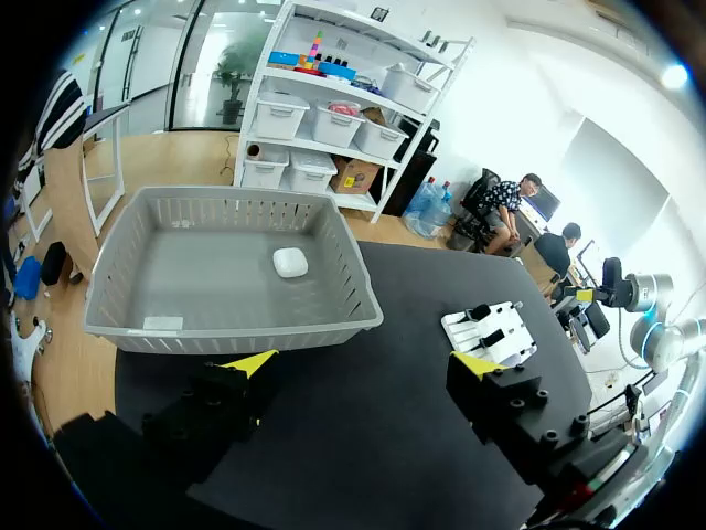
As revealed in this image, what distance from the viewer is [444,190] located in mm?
2021

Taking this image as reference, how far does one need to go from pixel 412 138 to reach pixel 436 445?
1.828 meters

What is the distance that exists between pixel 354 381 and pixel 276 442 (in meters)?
0.124

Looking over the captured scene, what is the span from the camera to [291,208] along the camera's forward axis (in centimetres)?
36.6

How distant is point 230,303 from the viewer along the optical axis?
269 millimetres

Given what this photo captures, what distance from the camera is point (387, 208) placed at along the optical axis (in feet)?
6.875

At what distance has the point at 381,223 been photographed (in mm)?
2024

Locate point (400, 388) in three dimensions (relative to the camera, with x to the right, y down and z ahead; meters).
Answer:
(0.050, 0.160, 0.282)

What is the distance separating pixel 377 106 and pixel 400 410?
6.370 ft

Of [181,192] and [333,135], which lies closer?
[181,192]

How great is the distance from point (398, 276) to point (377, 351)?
0.553 feet

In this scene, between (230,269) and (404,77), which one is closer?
(230,269)

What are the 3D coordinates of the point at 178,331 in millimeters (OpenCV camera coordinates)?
(-170, 57, 157)

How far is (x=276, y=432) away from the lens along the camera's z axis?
189mm

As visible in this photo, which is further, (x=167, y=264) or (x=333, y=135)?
(x=333, y=135)

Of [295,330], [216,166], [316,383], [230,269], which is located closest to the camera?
[295,330]

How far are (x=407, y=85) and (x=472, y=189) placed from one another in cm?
147.9

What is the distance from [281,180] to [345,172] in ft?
1.545

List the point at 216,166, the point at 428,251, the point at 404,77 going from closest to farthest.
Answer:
the point at 428,251
the point at 404,77
the point at 216,166

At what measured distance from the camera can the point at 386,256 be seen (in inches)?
18.27

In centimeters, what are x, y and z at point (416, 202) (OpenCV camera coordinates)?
(49.2, -62.6, 208.0)

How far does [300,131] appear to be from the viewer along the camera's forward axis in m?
1.277

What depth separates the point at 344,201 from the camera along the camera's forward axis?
173.5cm
